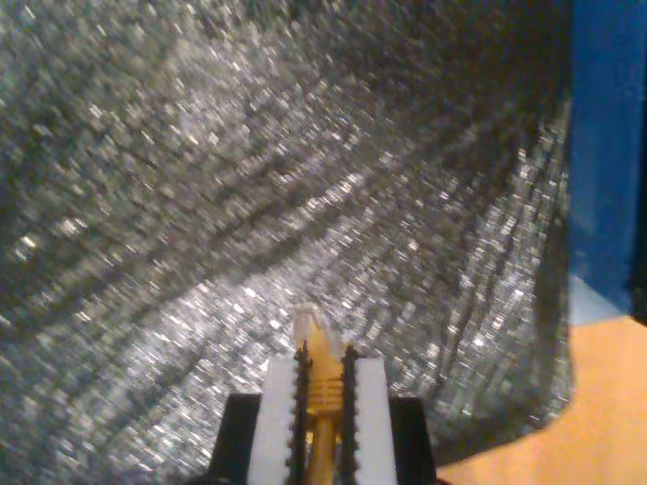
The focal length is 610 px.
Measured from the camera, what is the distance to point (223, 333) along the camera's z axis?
0.920ft

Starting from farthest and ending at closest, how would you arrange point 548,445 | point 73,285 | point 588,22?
1. point 548,445
2. point 588,22
3. point 73,285

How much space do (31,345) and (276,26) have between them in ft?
0.551

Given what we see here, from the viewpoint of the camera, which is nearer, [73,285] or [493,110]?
[73,285]

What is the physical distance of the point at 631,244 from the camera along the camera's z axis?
388 millimetres

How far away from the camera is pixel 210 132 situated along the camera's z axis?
261mm

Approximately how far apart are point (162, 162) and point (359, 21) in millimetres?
104

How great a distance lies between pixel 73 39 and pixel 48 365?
0.439 ft

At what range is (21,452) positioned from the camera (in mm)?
267

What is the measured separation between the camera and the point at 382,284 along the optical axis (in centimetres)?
29.7

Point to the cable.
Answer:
(321, 375)

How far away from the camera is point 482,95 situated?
29.1 cm

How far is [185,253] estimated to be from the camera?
268 mm

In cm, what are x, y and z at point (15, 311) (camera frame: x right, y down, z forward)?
(-12.9, 2.9, 25.5)

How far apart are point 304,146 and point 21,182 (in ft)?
0.379

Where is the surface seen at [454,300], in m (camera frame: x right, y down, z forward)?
(0.062, 0.030, 0.309)

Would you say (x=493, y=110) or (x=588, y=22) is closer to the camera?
(x=493, y=110)

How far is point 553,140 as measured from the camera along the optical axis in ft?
1.006
